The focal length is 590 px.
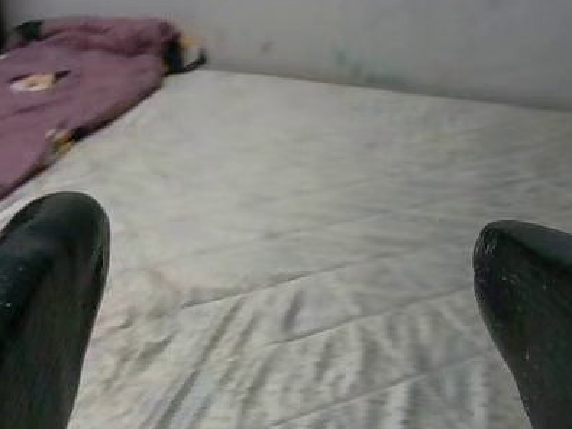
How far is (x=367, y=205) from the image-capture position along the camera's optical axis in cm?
88.4

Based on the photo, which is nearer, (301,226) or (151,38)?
(301,226)

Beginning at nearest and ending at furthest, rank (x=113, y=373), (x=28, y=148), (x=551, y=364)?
(x=551, y=364)
(x=113, y=373)
(x=28, y=148)

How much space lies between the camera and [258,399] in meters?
0.57

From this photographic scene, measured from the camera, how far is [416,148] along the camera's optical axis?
1.05m

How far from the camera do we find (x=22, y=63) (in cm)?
134.1

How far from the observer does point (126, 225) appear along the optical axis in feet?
2.70

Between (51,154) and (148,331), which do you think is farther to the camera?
(51,154)

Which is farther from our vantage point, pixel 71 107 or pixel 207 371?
pixel 71 107

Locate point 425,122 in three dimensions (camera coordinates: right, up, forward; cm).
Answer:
(26.8, 18.0, 115.6)

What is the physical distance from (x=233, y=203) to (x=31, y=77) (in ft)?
2.25

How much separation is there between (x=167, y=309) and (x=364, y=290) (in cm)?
23.4

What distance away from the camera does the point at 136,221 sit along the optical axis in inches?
32.76

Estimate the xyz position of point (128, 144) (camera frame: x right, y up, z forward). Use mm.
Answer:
(-287, 128, 1052)

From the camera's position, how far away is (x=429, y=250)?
31.13 inches

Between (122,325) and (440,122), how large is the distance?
0.76 metres

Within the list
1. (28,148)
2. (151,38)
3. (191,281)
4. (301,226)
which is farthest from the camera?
(151,38)

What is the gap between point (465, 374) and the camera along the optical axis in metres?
0.61

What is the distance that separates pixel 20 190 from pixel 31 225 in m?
0.91

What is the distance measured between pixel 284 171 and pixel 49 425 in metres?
0.89

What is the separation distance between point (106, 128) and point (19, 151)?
0.615 ft

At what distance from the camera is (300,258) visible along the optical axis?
0.77 meters

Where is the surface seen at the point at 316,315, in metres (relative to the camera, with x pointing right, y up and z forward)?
(0.033, -0.113, 0.674)
